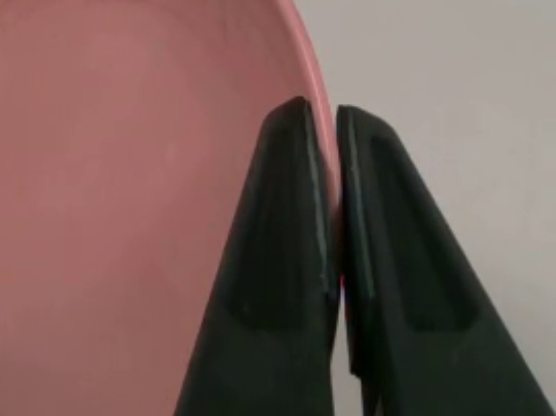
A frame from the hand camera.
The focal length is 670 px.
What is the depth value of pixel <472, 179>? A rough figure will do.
It's about 17 in away.
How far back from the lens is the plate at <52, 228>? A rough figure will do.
About 8 in from the camera.
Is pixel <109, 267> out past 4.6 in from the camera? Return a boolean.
True
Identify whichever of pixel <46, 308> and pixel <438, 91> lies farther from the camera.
Looks like pixel <438, 91>.
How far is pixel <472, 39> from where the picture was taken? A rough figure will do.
20 in, roughly.
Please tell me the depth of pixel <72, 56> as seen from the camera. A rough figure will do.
It's 7 in away.
